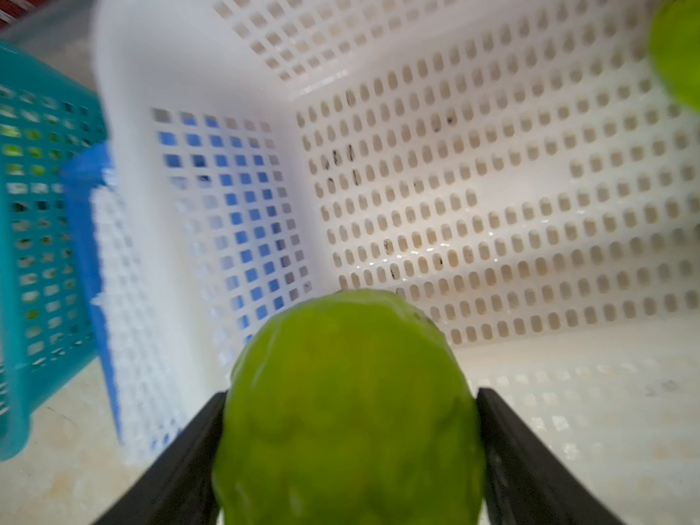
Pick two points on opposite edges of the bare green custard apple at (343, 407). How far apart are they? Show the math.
Physical size ~ 6.1 cm
Endpoints: (225, 407), (475, 407)
Size in pixels = 475 - 225 = 250 px
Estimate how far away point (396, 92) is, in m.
0.206
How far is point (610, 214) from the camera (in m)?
0.180
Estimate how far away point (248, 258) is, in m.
0.178
